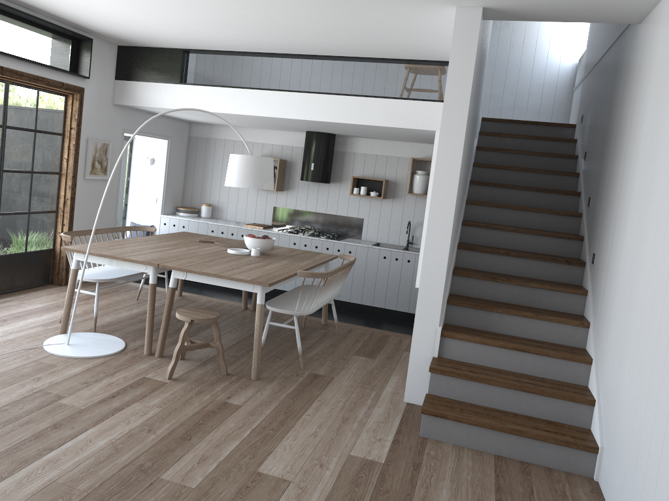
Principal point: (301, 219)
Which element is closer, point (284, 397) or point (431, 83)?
point (284, 397)

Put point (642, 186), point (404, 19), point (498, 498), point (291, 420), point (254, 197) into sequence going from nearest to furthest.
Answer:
point (498, 498) < point (642, 186) < point (291, 420) < point (404, 19) < point (254, 197)

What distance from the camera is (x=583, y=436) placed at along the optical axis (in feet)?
11.4

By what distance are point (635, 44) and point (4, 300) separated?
5.88 metres

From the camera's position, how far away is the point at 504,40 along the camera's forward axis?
7344mm

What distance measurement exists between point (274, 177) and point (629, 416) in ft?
19.4

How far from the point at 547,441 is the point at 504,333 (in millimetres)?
976

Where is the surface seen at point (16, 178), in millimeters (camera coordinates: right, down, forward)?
(-2909, -421, 5885)

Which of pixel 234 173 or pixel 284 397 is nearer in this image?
pixel 284 397

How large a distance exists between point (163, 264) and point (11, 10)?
9.65 ft

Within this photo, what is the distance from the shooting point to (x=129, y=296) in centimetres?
643

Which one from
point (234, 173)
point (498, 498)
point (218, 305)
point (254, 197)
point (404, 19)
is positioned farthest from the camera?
point (254, 197)

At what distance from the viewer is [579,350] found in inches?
159

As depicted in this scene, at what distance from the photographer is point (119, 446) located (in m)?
3.13

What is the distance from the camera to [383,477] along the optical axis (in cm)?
312

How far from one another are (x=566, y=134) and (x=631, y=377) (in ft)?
13.1

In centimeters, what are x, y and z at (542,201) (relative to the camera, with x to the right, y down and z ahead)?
(227, -17, 543)

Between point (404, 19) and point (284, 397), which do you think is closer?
point (284, 397)

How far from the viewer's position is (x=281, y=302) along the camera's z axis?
195 inches

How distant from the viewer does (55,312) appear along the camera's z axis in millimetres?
5491

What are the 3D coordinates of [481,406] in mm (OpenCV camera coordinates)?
(1192, 1233, 3799)

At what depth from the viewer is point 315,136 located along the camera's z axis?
7.73m

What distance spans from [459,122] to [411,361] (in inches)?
68.8
